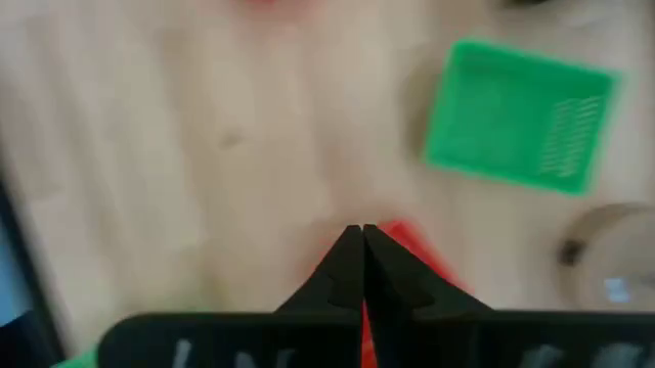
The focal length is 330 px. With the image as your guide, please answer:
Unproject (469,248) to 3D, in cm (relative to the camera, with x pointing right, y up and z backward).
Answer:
(16.3, -7.4, -37.9)

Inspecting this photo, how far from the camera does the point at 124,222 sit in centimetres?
36.7

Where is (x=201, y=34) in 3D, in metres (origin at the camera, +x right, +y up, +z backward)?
(-0.128, 0.154, -0.339)

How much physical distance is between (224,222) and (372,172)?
17.1 centimetres

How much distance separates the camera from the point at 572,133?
0.334 m

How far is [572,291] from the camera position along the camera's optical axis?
1.211 ft

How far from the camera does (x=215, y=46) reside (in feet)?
1.118

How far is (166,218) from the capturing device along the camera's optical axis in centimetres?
36.7

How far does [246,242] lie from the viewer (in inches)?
14.67

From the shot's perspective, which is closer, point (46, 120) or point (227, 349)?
point (227, 349)

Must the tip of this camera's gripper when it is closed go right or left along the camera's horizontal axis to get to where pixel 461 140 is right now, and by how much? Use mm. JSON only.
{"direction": "right", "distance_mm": 132}

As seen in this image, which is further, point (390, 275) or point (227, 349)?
point (390, 275)

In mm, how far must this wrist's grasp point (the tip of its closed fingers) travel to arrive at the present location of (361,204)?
261

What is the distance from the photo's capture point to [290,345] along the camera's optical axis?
0.036 metres

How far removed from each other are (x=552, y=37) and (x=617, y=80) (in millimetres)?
86

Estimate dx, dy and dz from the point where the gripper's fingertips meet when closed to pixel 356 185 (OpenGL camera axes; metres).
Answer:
(0.023, 0.017, -0.256)

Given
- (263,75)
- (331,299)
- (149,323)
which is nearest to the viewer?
(149,323)

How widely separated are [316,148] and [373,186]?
0.242 feet

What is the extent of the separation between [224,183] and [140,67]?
0.146 metres

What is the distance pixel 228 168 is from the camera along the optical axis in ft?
1.179

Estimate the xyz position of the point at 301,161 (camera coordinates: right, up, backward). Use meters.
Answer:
(-0.027, 0.025, -0.360)

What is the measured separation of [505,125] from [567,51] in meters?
0.100

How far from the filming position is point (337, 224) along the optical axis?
14.61 inches

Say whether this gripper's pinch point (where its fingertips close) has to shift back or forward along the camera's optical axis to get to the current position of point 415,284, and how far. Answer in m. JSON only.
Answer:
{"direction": "back", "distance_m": 0.043}

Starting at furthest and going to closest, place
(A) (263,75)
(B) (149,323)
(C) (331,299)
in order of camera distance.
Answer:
(A) (263,75) → (C) (331,299) → (B) (149,323)

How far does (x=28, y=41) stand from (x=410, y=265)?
0.448 m

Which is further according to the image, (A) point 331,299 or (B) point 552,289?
(B) point 552,289
